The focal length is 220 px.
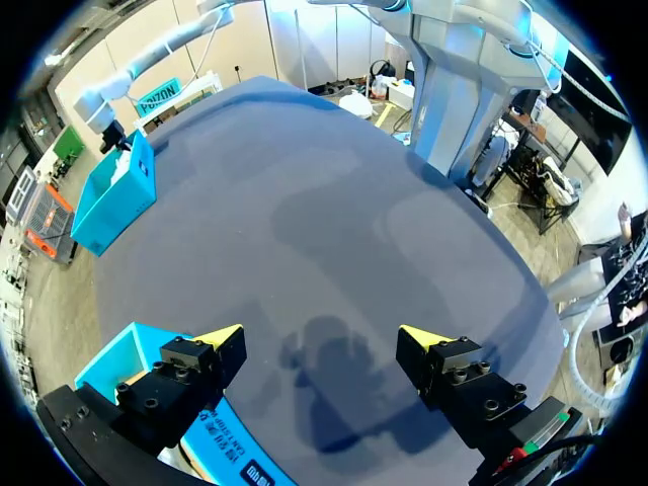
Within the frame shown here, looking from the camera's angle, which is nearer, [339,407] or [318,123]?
[339,407]

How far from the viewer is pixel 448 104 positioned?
514mm

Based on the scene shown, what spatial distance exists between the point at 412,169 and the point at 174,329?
0.614 metres

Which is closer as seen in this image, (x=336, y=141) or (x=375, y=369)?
(x=375, y=369)

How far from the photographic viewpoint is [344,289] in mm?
339

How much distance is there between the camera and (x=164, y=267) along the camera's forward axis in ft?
1.216

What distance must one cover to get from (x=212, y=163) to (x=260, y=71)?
193.0 centimetres

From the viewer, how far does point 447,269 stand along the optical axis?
34.1 cm

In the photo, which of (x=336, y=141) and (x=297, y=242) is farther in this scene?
(x=336, y=141)

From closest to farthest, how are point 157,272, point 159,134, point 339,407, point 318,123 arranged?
1. point 339,407
2. point 157,272
3. point 318,123
4. point 159,134

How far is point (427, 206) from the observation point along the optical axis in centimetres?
40.3

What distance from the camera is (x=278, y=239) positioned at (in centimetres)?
38.6

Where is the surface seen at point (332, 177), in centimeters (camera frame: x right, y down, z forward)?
(2.2, -15.2, 44.7)

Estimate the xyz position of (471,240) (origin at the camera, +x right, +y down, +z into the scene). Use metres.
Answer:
(0.306, -0.015, 0.363)

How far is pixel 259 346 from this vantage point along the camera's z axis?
0.988ft

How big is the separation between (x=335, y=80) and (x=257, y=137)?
2435 millimetres

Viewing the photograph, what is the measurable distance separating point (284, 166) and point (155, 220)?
36.9 centimetres

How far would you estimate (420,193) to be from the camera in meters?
0.418

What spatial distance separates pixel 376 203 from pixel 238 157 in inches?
14.83

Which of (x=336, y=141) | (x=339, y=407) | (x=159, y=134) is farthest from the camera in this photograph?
(x=159, y=134)

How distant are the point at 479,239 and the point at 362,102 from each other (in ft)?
6.250

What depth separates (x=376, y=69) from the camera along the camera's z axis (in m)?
1.989

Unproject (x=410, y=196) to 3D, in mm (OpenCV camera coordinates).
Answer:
(186, -107, 415)
